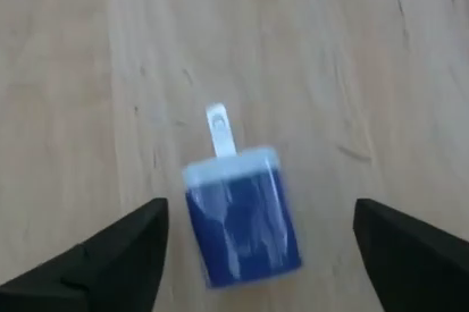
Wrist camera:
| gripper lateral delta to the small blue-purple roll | Left: 0.6 cm |
